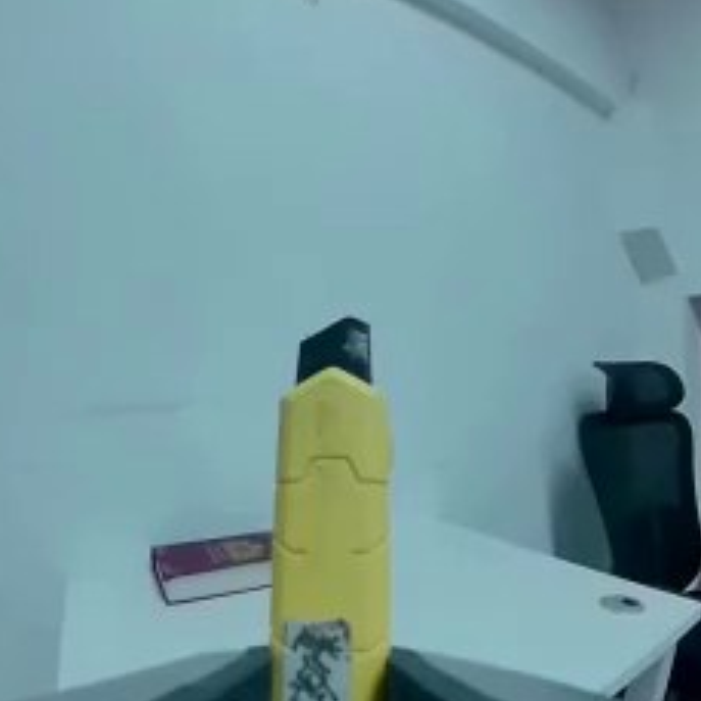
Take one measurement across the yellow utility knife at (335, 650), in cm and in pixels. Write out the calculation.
Physical size ≈ 2.8 cm
Edge pixels: (270, 650), (387, 650)
Apparent size = 387 - 270 = 117 px
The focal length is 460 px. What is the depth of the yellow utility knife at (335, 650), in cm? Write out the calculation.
Depth = focal length · physical size / apparent size = 460 · 2.8 / 117 = 11.0 cm
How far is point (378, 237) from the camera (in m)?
0.99
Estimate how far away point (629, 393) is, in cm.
117.9
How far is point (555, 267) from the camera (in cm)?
130.8
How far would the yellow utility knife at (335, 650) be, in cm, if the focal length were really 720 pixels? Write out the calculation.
Depth = focal length · physical size / apparent size = 720 · 2.8 / 117 = 17.2 cm
